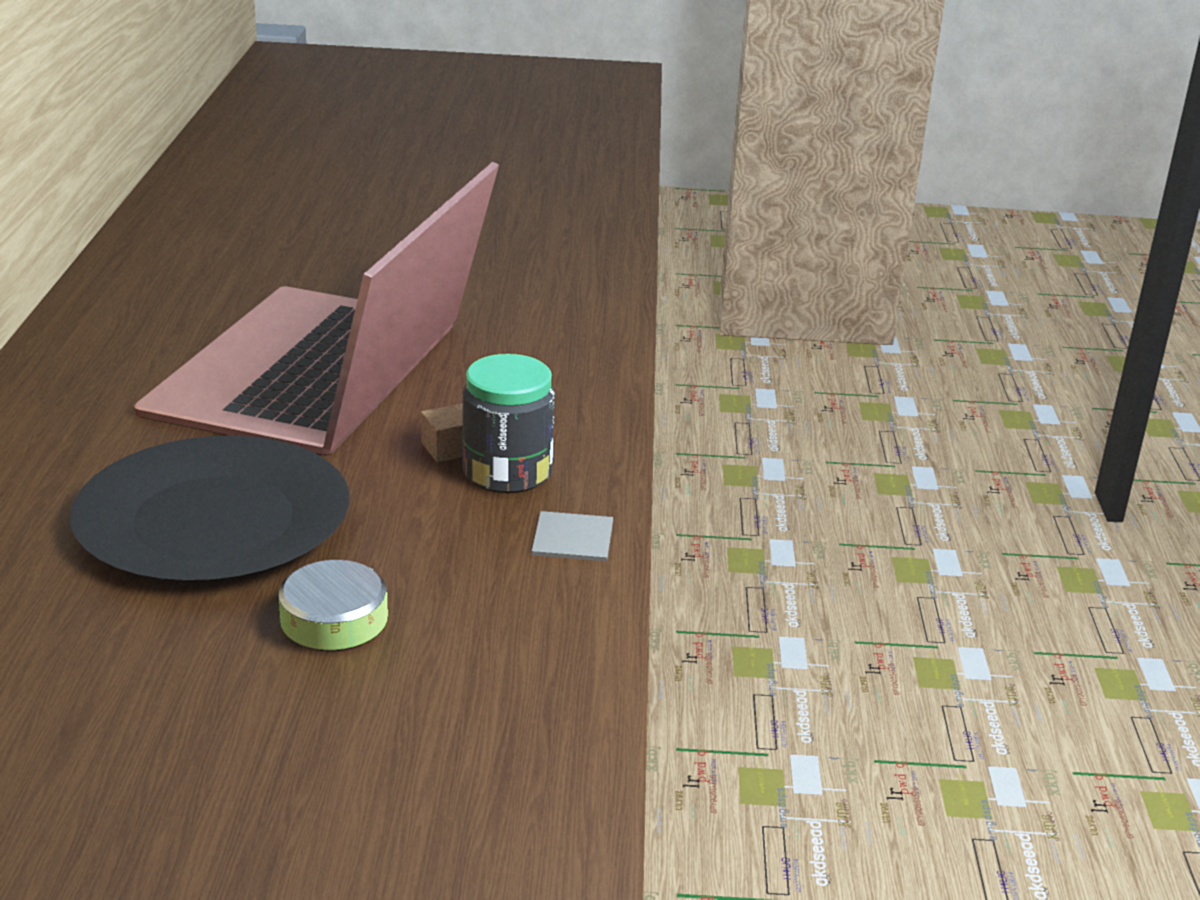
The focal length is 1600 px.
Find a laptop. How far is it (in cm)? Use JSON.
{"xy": [308, 336], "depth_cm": 171.4}
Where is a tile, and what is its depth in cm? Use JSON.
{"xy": [573, 536], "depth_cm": 141.2}
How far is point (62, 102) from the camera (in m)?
1.824
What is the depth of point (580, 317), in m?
1.815
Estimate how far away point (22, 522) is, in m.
1.401
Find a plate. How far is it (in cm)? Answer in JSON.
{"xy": [209, 507], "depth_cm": 142.8}
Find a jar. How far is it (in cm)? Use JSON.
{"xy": [508, 423], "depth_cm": 143.5}
